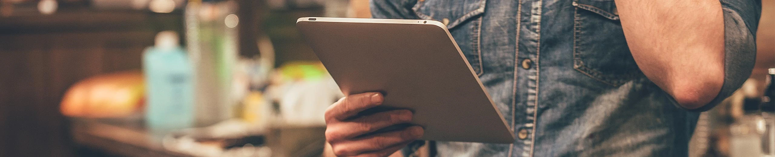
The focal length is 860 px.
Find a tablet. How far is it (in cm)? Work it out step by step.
Pixel: (409, 74)
Endpoints: (299, 18), (513, 131)
Span in the image = √((513 - 299)² + (131 - 18)²) = 242 px
Physical span ≈ 24.0 cm
Distance = focal length × physical span / span in the image = 860 × 24.0 / 242 = 85.3 cm
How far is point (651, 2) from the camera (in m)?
0.856
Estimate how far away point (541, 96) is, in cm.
99.6
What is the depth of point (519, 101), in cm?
100.7
